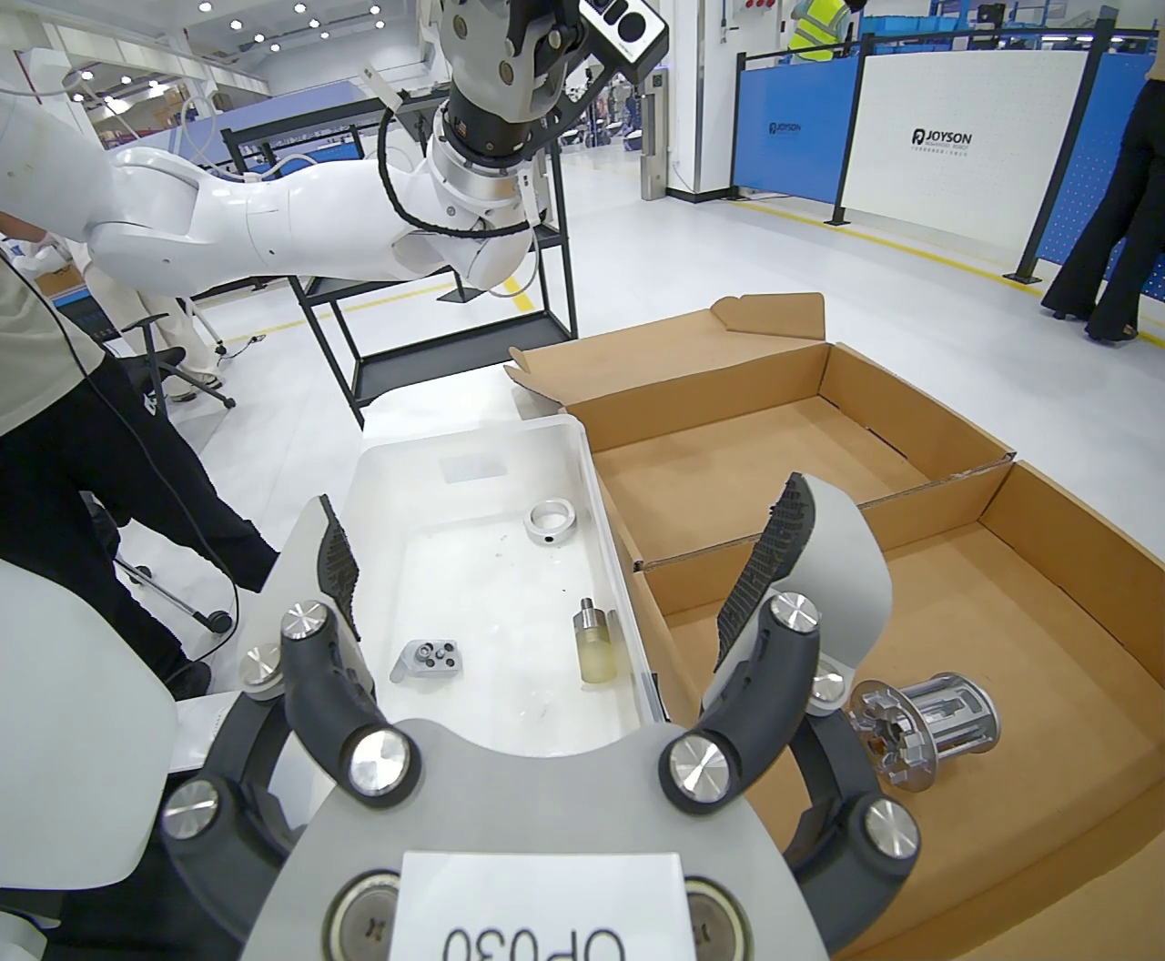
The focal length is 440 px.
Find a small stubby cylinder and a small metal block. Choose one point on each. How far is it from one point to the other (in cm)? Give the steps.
Small stubby cylinder: pixel (595, 645), depth ≈ 30.2 cm
Small metal block: pixel (429, 656), depth ≈ 31.0 cm
Offset across the image ≈ 11.6 cm
Depth offset = 31.0 - 30.2 = 0.8 cm
Straight-line distance = sqrt(offset across the image^2 + depth offset^2) = sqrt(11.6^2 + 0.8^2) = 11.6 cm
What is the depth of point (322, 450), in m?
1.929
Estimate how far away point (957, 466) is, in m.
0.364
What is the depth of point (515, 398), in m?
0.591
